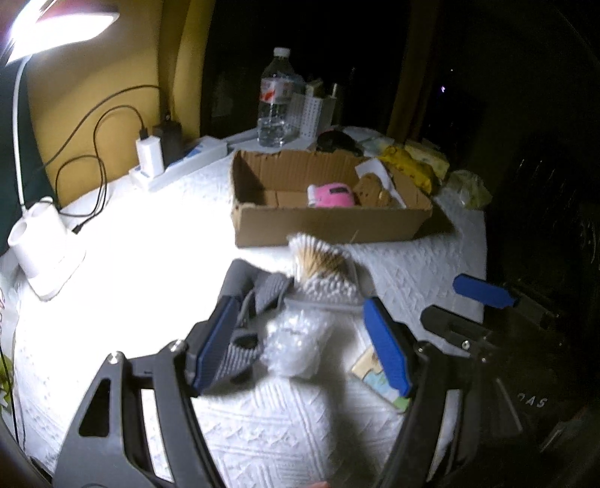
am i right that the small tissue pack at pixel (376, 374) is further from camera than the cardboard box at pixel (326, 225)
No.
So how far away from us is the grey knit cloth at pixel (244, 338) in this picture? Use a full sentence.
The image puts the grey knit cloth at pixel (244, 338) at a depth of 16.2 cm.
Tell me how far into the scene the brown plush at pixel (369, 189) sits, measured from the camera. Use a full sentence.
From the viewpoint of this photo, the brown plush at pixel (369, 189) is 31.8 cm away.
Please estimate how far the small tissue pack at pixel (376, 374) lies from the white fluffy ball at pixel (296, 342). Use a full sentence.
The distance of the small tissue pack at pixel (376, 374) from the white fluffy ball at pixel (296, 342) is about 7.2 cm.
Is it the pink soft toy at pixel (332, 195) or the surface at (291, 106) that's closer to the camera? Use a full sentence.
Checking the pink soft toy at pixel (332, 195) against the surface at (291, 106), the one with less depth is the pink soft toy at pixel (332, 195).
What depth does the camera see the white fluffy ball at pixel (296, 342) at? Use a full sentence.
The white fluffy ball at pixel (296, 342) lies at roughly 16.2 cm from the camera.
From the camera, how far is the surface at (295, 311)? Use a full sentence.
From where the picture was taken, the surface at (295, 311) is about 18.2 cm away.
